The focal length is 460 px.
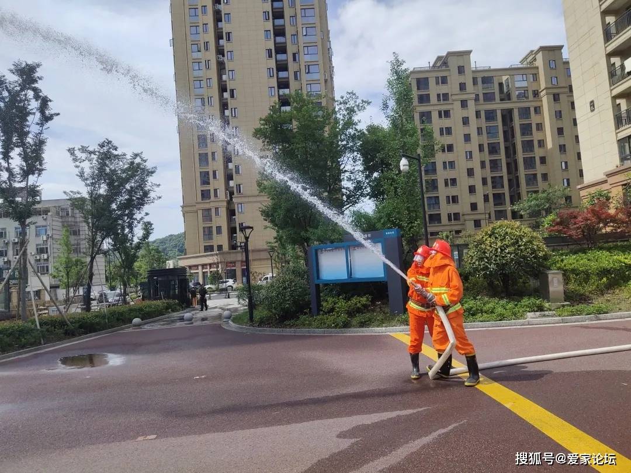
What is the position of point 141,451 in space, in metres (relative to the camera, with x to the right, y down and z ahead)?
(-1.69, 2.08, 4.43)

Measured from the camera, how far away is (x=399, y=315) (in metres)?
12.5

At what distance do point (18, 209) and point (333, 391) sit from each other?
15477mm

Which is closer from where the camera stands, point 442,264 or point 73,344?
point 442,264

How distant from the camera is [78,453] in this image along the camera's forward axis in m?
4.51

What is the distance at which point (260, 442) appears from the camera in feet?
14.4

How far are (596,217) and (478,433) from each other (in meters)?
15.1

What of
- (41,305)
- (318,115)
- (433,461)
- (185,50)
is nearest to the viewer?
(433,461)

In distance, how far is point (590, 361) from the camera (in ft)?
21.5

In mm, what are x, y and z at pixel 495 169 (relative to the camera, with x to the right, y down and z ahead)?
(25632, -9513, 65000)

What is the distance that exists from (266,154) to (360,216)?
13399 millimetres

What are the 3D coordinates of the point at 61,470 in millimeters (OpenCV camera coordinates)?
(-2283, 2100, 4102)

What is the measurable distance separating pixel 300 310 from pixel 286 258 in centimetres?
1944

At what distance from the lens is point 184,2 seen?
6200cm

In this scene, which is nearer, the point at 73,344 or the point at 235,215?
the point at 73,344

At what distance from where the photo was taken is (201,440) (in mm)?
4582

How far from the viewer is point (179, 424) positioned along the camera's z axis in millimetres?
5152

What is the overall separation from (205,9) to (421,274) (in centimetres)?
6599

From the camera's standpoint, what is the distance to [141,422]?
5348 mm

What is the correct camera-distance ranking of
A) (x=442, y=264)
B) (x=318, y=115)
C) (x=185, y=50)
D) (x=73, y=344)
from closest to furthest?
(x=442, y=264), (x=73, y=344), (x=318, y=115), (x=185, y=50)

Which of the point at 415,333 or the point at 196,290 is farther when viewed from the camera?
the point at 196,290

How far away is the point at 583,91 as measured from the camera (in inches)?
1081

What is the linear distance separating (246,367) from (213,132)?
170 ft
